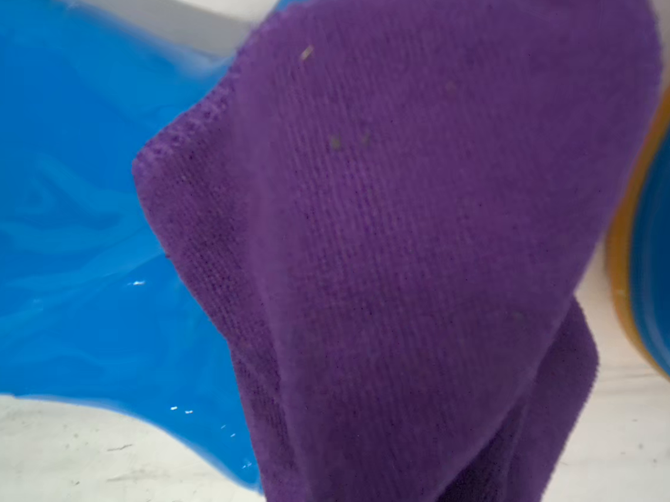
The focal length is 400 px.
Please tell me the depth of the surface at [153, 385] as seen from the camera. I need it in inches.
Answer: About 7.2 in.
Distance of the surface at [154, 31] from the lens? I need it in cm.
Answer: Roughly 15.5 cm.
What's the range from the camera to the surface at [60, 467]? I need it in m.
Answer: I'd say 0.199 m.
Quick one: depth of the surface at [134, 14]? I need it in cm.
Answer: Its depth is about 15.6 cm.
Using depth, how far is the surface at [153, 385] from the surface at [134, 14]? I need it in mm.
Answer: ~142 mm
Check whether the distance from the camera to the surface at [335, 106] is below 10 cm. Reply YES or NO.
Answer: YES
